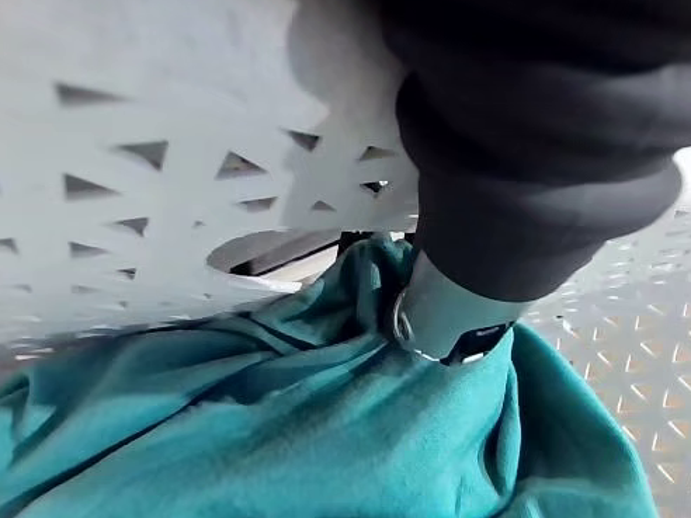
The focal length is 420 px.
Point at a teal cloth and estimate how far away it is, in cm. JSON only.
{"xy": [284, 441], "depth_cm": 9.2}
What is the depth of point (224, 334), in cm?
11.8
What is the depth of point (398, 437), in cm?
9.2
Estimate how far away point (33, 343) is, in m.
0.127
